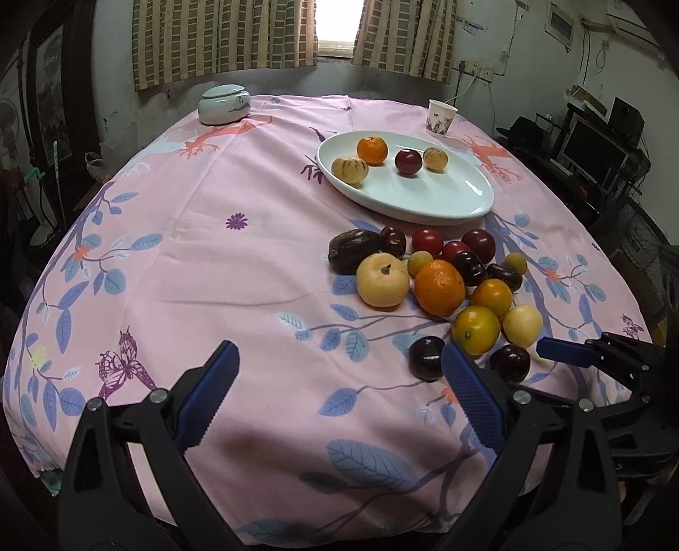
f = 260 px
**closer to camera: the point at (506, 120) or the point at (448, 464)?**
point at (448, 464)

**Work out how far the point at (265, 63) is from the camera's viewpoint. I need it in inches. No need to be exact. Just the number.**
31

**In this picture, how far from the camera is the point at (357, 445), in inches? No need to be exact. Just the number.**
5

